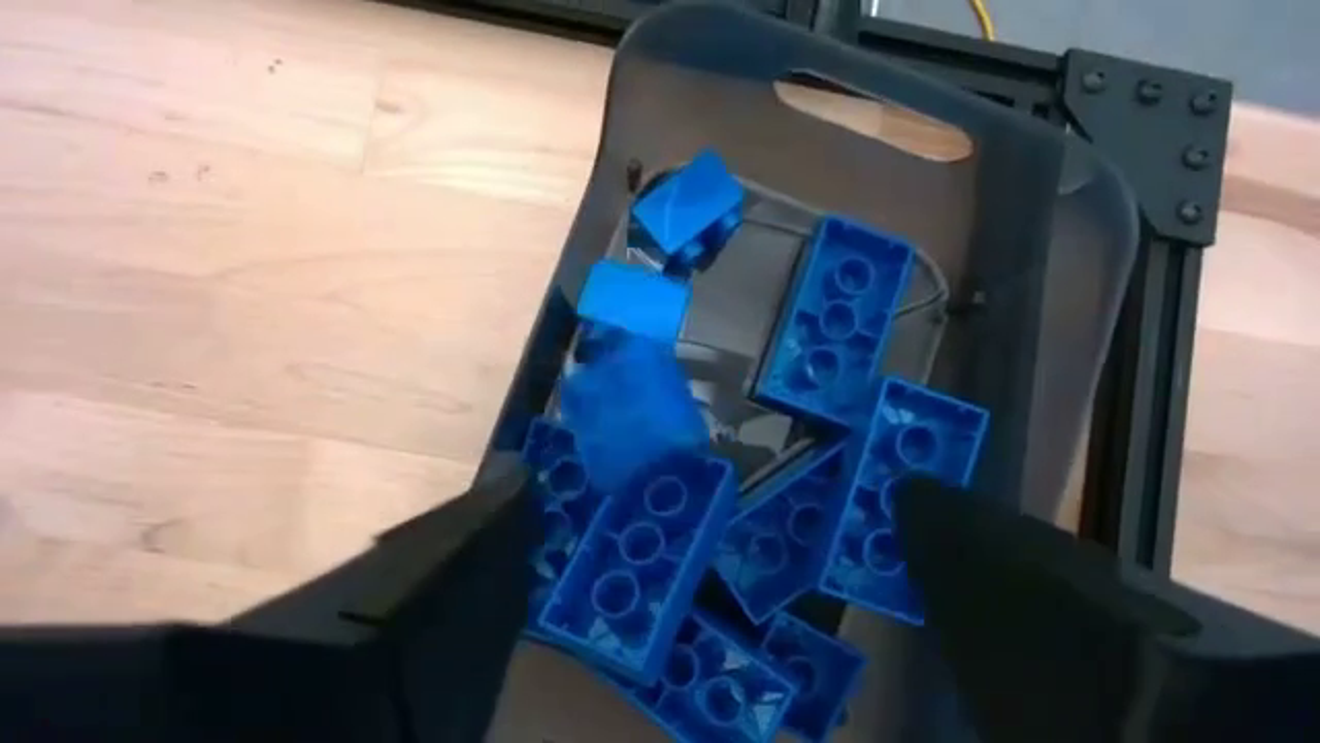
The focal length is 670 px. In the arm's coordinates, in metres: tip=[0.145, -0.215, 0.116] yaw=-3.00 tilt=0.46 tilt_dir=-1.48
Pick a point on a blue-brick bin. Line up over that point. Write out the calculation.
Blue-brick bin: at (1073, 246)
Going straight down, the gripper lands at: (695, 470)
Error right in the picture ≈ 0.118 m
Error up in the picture ≈ 0.068 m
Picture right, in the arm's axes = (cos(yaw), sin(yaw)) = (cos(-3.00), sin(-3.00)) = (-0.990, -0.141)
Picture up, in the arm's axes = (-sin(yaw), cos(yaw)) = (0.141, -0.990)
Move = error right * picture right + error up * picture up = 0.118 * (-0.990, -0.141) + 0.068 * (0.141, -0.990) = (-0.107, -0.084) m
Target = tip + move = (0.145, -0.215) + (-0.107, -0.084) = (0.038, -0.299) m
Length of the move = sqrt((-0.107)^2 + (-0.084)^2) = 0.136 m
Lined up before the move (within 0.02 m)? 0.136 >= 0.02, so no
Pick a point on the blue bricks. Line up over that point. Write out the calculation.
Blue bricks: at (681, 558)
Going straight down, the gripper lands at: (695, 470)
Error right in the picture ≈ -0.004 m
Error up in the picture ≈ -0.024 m
Picture right, in the arm's axes = (cos(yaw), sin(yaw)) = (cos(-3.00), sin(-3.00)) = (-0.990, -0.141)
Picture up, in the arm's axes = (-sin(yaw), cos(yaw)) = (0.141, -0.990)
Move = error right * picture right + error up * picture up = -0.004 * (-0.990, -0.141) + (-0.024) * (0.141, -0.990) = (0.001, 0.024) m
Target = tip + move = (0.145, -0.215) + (0.001, 0.024) = (0.146, -0.191) m
Length of the move = sqrt(0.001^2 + 0.024^2) = 0.024 m
Lined up before the move (within 0.02 m)? 0.024 >= 0.02, so no
